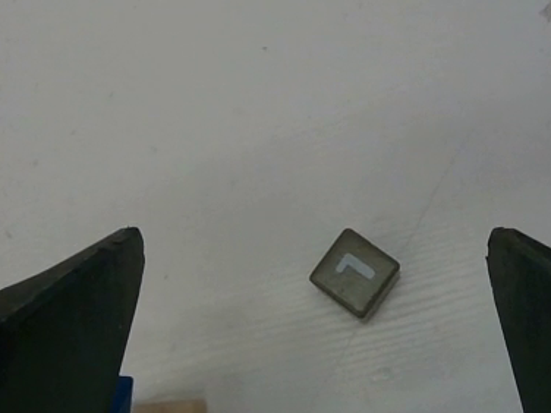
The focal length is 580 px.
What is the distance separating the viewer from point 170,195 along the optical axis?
0.996ft

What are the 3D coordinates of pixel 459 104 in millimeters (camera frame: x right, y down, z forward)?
(94, -52, 284)

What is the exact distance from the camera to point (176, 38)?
0.328 metres

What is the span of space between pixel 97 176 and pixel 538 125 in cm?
22.9

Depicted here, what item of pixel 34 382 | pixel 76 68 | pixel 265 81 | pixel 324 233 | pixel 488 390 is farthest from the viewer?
pixel 76 68

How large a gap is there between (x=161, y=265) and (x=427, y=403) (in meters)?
0.141

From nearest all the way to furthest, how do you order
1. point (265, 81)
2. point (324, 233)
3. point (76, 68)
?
point (324, 233)
point (265, 81)
point (76, 68)

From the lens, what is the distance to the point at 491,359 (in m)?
0.251

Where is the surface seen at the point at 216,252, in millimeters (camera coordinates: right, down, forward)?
(-29, 22, 291)

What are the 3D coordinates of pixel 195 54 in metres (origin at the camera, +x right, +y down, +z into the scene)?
(-0.045, -0.085, 0.323)

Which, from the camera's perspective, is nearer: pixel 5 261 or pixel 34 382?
pixel 34 382

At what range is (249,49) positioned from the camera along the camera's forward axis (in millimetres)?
317

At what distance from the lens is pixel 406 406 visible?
25.4cm

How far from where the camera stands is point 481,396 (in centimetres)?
24.9

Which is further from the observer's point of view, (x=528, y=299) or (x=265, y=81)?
(x=265, y=81)

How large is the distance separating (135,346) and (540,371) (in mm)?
213

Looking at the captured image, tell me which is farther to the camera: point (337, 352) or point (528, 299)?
point (337, 352)

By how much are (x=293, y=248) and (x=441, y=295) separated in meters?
0.073

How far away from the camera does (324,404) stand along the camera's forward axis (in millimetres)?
262

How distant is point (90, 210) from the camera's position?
1.019 ft

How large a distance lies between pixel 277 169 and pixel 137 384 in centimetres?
12.2

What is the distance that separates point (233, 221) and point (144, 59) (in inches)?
4.41

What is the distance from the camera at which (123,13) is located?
34.0 cm
